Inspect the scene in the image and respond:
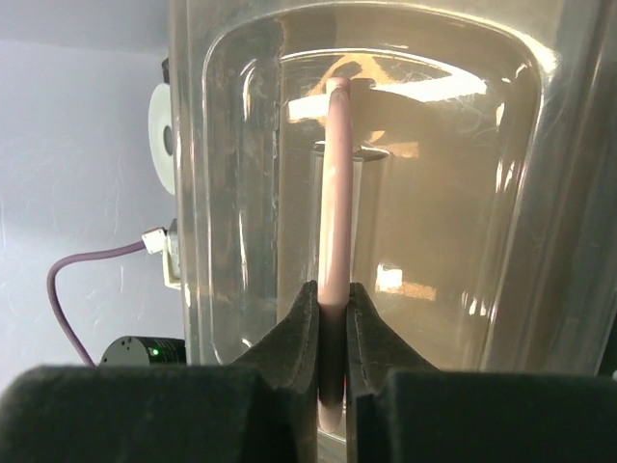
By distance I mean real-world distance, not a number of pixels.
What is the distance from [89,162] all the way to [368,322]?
0.908 m

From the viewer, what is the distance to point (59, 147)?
2.755ft

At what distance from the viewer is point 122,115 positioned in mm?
902

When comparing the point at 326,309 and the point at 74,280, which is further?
the point at 74,280

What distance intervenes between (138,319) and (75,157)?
0.361 m

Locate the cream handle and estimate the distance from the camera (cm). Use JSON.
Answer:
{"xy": [337, 193], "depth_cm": 12.0}

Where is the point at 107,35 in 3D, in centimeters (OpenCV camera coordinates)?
(-36.1, -35.4, 78.2)

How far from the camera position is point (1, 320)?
0.803 meters

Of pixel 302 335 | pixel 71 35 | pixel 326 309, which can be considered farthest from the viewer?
pixel 71 35

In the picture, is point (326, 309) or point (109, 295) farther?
point (109, 295)

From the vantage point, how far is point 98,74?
0.871 metres

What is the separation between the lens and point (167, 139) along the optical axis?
2.615 feet

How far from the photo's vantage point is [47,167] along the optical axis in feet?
2.726

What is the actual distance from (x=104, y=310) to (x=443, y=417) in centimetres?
99.0

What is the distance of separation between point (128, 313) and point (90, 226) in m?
0.204

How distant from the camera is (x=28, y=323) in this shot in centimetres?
82.8

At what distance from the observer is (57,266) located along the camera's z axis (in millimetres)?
834

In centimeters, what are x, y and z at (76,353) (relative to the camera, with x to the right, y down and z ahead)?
(-46.9, 24.8, 87.9)
